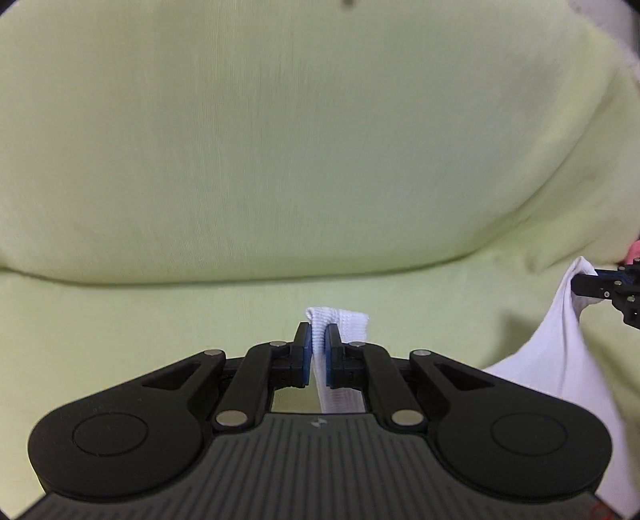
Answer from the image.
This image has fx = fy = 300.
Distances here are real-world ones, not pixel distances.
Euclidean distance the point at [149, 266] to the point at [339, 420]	0.268 m
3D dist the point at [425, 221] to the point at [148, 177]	0.282 m
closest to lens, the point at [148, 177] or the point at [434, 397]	The point at [434, 397]
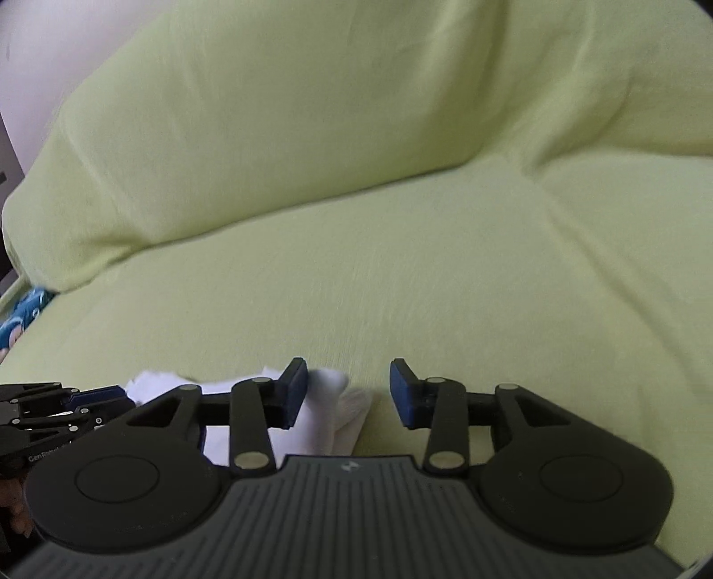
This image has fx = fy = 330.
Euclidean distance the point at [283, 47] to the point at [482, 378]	0.413 m
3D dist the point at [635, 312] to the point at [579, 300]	0.045 m
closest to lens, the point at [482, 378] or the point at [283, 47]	The point at [482, 378]
